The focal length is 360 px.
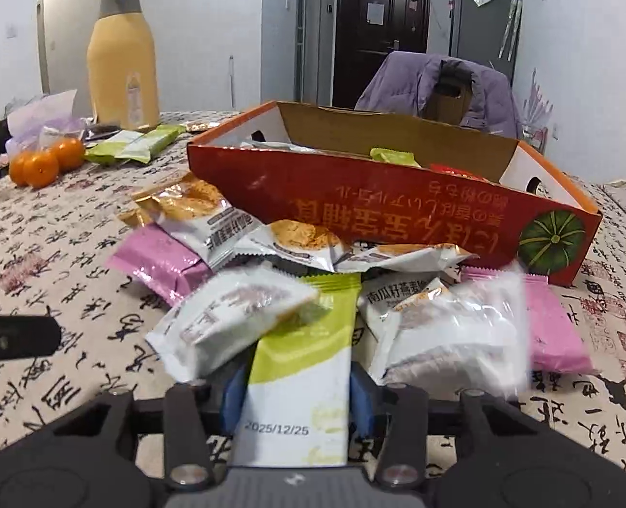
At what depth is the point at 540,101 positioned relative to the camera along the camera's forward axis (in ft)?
5.77

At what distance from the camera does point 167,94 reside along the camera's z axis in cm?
279.9

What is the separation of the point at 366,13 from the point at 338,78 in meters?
1.02

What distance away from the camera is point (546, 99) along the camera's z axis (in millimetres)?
1662

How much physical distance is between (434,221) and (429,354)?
12.6cm

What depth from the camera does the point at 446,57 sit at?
3.437 feet

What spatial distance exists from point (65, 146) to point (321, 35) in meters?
4.25

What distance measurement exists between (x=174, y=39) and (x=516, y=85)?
281.5 cm

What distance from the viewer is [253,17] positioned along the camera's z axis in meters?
2.32

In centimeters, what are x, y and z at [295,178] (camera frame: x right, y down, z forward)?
(-1.2, -5.4, 25.1)

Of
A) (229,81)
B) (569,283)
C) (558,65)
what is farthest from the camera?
(229,81)

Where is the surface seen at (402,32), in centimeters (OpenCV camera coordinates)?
(117.2, -288.6, 389.2)

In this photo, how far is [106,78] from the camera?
1.734ft

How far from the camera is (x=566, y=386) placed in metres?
0.16

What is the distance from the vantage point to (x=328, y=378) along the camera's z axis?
4.96 inches

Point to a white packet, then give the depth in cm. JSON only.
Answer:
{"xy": [238, 316], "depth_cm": 13.9}

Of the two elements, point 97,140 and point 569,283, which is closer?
point 569,283

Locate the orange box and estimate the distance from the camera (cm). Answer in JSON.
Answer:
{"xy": [389, 193], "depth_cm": 24.2}

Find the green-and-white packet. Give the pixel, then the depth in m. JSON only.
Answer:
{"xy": [299, 370], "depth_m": 0.130}

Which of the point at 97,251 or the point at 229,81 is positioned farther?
the point at 229,81
